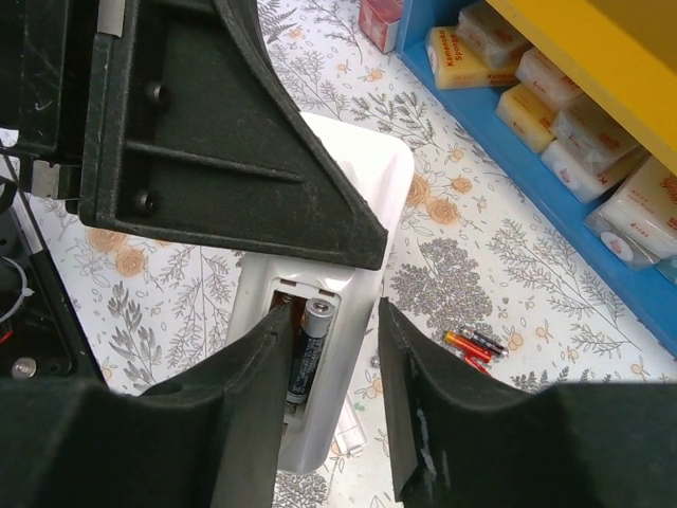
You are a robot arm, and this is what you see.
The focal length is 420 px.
(1) How far is the remote near 363,157 from where the picture was taken? A rough figure will do. Answer in a sentence.
Solution: The distance from the camera to the remote near 363,157 is 134 mm.
(2) How far is the surface at 117,460 from where the picture was taken? A rough figure will do. Answer in a sentence.
Solution: The distance from the camera to the surface at 117,460 is 40 mm.
(3) How far is the surface at 435,387 from where the picture was taken? A rough figure will do. Answer in a sentence.
Solution: The distance from the camera to the surface at 435,387 is 75 mm.
(4) How far is the surface at 378,22 from where the picture was taken? A rough figure will do. Answer in a sentence.
Solution: The distance from the camera to the surface at 378,22 is 472 mm.
